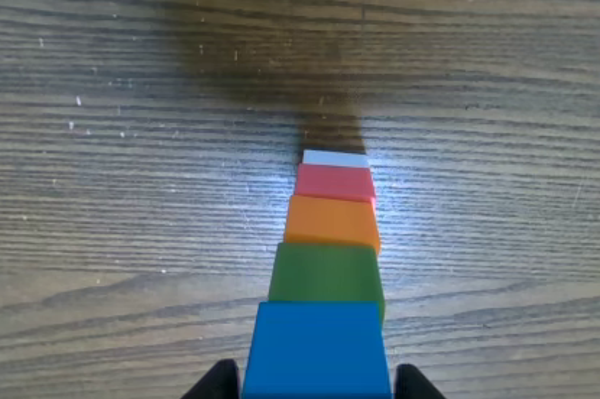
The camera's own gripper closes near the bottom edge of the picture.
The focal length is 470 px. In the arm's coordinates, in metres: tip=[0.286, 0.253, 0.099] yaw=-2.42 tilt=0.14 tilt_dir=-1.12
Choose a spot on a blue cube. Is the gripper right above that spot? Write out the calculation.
Blue cube: at (315, 356)
Spot straight below the gripper: (317, 382)
Error right in the picture ≈ 0.001 m
Error up in the picture ≈ 0.013 m
Picture right, in the arm's axes = (cos(yaw), sin(yaw)) = (cos(-2.42), sin(-2.42)) = (-0.751, -0.661)
Picture up, in the arm's axes = (-sin(yaw), cos(yaw)) = (0.661, -0.751)
Move = error right × picture right + error up × picture up = 0.001 × (-0.751, -0.661) + 0.013 × (0.661, -0.751) = (0.008, -0.010) m
Goal = tip + move = (0.286, 0.253) + (0.008, -0.010) = (0.294, 0.243) m
Distance to move = √(0.008² + (-0.010)²) = 0.013 m
Lined up (within 0.02 m)? 0.013 < 0.02, so yes
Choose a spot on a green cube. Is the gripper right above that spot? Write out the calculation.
Green cube: at (327, 278)
Spot straight below the gripper: (317, 382)
Error right in the picture ≈ 0.002 m
Error up in the picture ≈ 0.009 m
Picture right, in the arm's axes = (cos(yaw), sin(yaw)) = (cos(-2.42), sin(-2.42)) = (-0.751, -0.661)
Picture up, in the arm's axes = (-sin(yaw), cos(yaw)) = (0.661, -0.751)
Move = error right × picture right + error up × picture up = 0.002 × (-0.751, -0.661) + 0.009 × (0.661, -0.751) = (0.004, -0.008) m
Goal = tip + move = (0.286, 0.253) + (0.004, -0.008) = (0.290, 0.245) m
Distance to move = √(0.004² + (-0.008)²) = 0.009 m
Lined up (within 0.02 m)? 0.009 < 0.02, so yes
